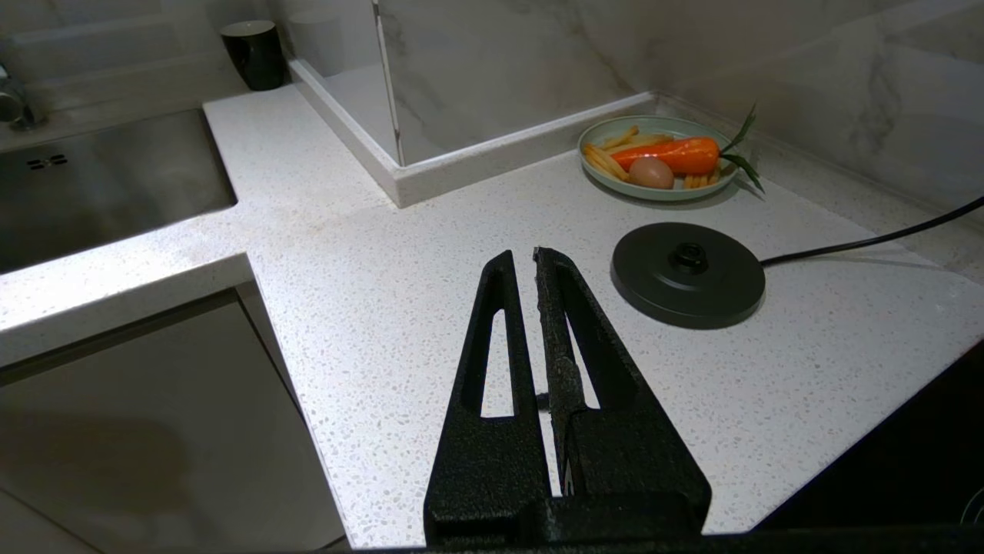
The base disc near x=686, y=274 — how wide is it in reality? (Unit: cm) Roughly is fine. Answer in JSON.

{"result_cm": 14}

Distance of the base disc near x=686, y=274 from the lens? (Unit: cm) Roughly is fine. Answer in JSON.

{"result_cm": 45}

